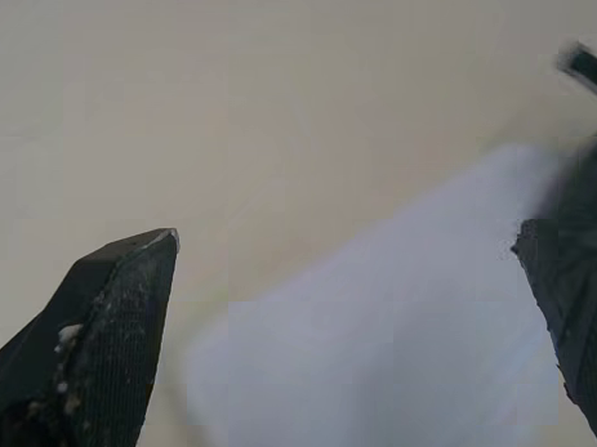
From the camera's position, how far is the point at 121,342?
2.93 inches

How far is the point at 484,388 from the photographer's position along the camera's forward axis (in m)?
0.187

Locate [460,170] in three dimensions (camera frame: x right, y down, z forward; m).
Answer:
(0.085, -0.028, 0.262)

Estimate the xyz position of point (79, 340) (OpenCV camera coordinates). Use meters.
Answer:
(-0.028, 0.015, 0.065)

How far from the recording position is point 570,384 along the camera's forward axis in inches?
3.31

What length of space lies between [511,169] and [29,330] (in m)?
0.251

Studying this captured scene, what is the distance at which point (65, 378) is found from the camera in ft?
0.200

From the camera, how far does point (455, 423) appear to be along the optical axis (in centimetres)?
17.9

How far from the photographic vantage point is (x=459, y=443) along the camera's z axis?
0.174 meters

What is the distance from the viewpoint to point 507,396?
0.609 feet

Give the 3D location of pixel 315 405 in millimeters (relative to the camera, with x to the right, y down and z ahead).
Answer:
(6, 63, 178)

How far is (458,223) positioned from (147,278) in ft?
0.594

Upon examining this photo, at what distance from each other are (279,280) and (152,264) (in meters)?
0.117

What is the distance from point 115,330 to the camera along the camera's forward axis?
0.239 feet

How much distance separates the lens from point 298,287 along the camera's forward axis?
20.5 cm
